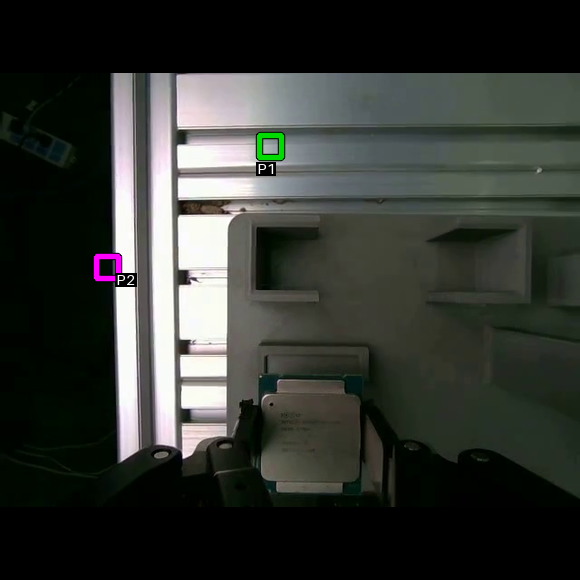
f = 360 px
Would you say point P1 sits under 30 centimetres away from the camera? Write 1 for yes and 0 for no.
1

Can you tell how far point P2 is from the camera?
102.8 centimetres

